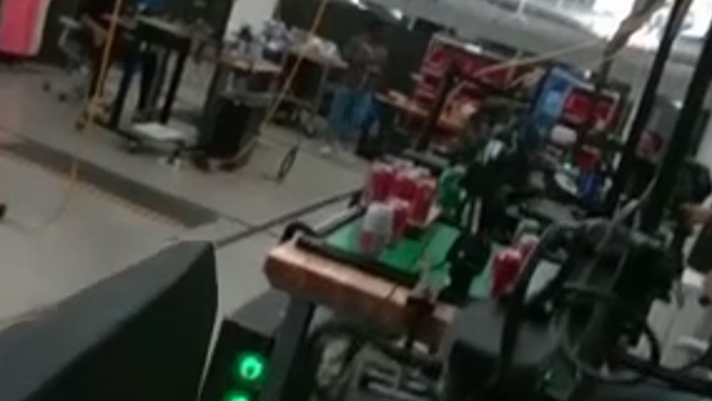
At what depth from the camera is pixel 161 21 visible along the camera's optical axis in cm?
587.6

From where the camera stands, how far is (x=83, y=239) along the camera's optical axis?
13.078ft

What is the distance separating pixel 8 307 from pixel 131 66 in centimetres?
322.1

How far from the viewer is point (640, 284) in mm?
609

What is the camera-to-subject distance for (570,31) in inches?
217.07

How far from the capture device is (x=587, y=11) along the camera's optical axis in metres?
5.45

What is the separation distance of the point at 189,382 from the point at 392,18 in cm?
592.0

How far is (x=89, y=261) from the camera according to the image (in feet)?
12.35

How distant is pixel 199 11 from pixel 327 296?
180.27 inches

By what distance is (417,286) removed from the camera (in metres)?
1.85

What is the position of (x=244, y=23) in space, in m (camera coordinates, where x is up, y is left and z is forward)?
(1.316, 0.814, 6.023)

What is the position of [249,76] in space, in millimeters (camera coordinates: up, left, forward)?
(924, 773, 6030)

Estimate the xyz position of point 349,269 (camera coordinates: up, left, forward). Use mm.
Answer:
(-154, 10, 1880)

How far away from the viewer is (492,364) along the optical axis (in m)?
0.45

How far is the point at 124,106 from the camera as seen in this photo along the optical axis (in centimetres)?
603.0
